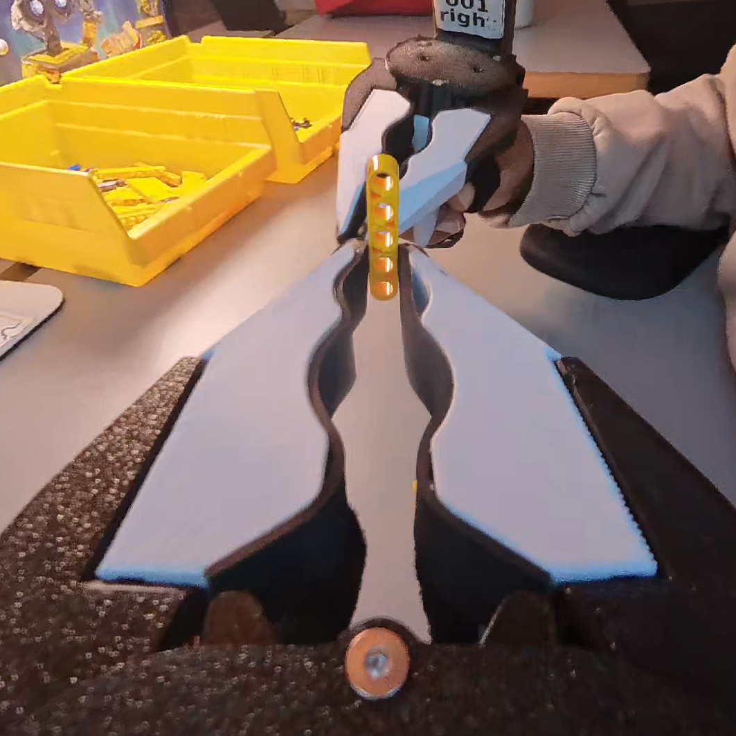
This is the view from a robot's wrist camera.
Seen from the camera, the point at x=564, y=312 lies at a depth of 0.39m.
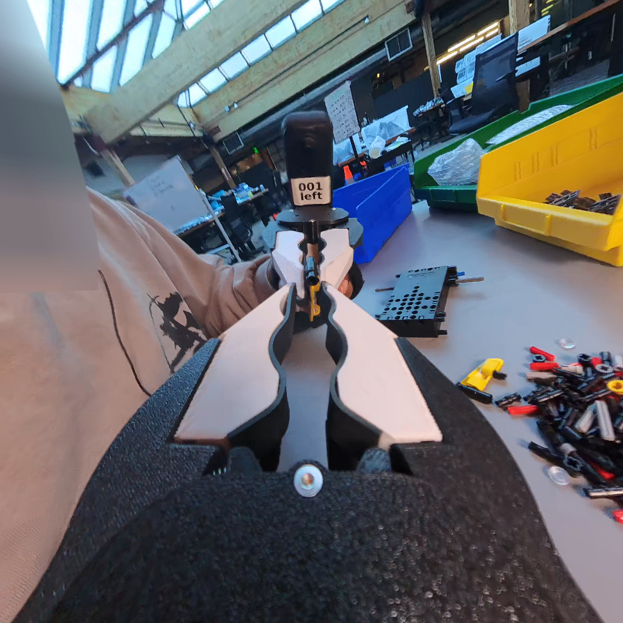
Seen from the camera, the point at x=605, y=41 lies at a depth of 3.77m.
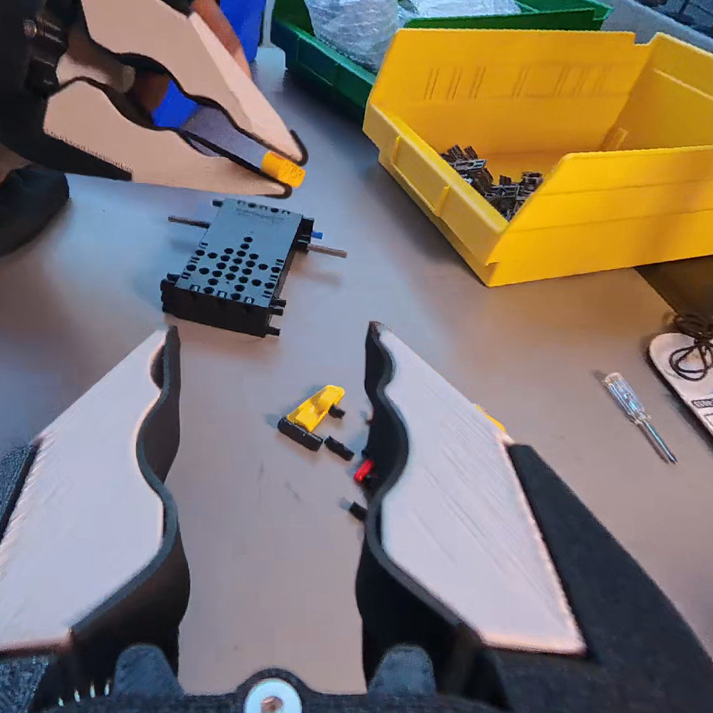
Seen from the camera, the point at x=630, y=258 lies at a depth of 0.43m.
